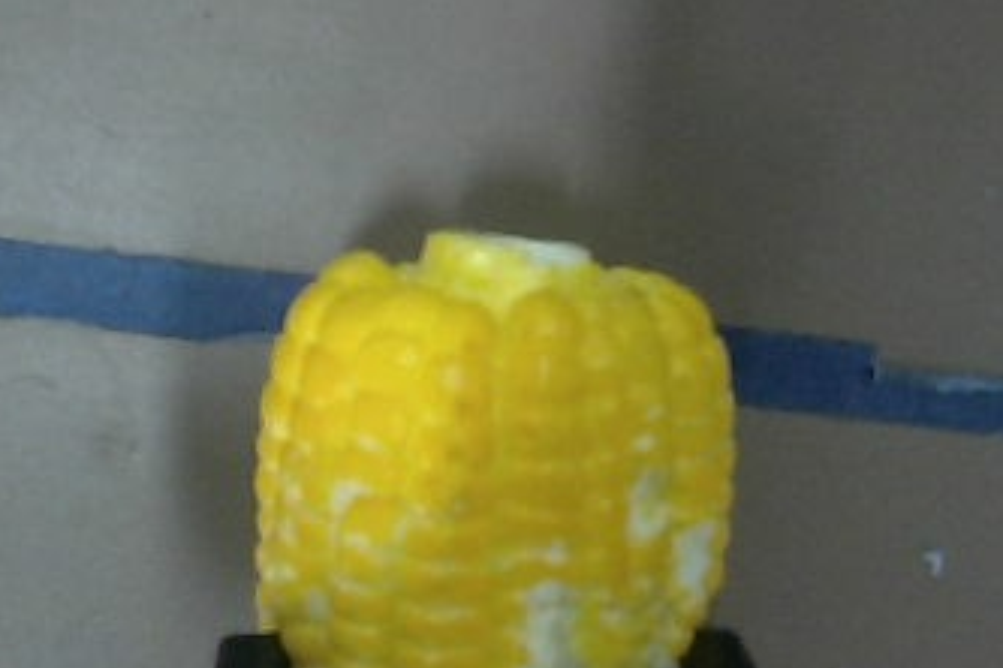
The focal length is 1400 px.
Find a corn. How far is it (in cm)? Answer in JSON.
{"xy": [495, 443], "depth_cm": 13.0}
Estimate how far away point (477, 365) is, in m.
0.13
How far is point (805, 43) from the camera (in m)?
0.17
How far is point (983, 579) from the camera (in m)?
0.18
